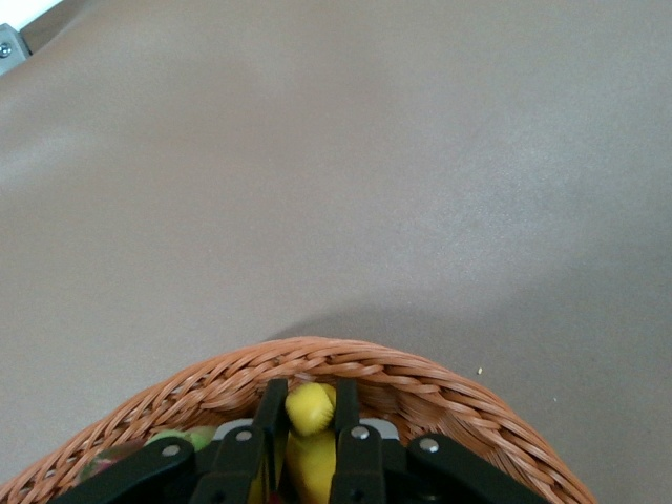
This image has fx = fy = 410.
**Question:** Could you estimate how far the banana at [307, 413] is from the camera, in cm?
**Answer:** 13.1

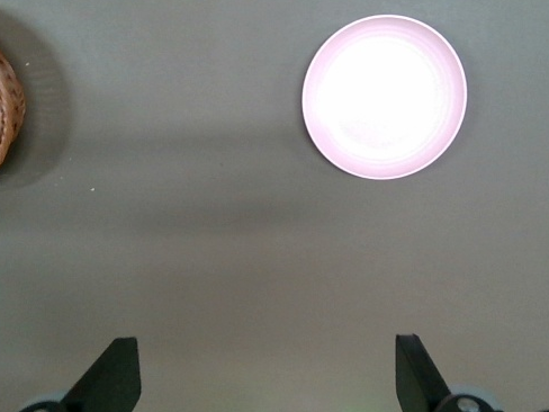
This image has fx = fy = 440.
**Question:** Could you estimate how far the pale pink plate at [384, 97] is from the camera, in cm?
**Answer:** 52.5

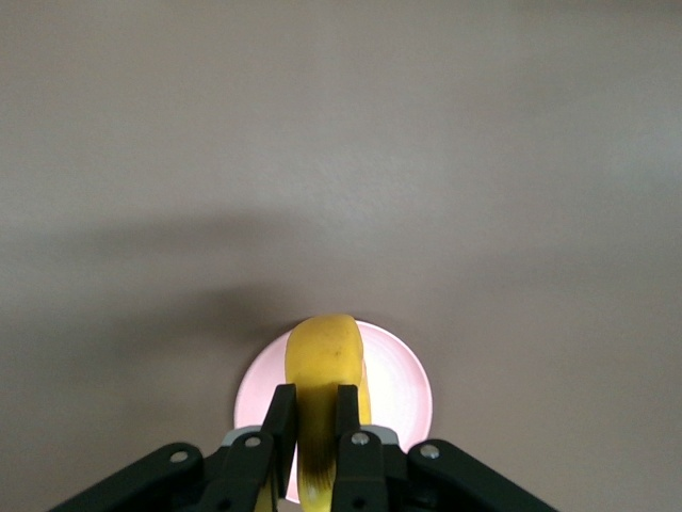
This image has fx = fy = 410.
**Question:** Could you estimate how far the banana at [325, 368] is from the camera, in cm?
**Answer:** 15.6

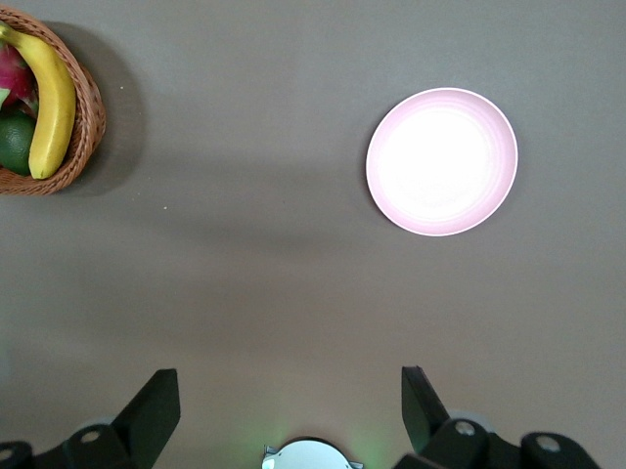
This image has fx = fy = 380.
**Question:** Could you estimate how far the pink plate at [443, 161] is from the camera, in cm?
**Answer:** 50.6

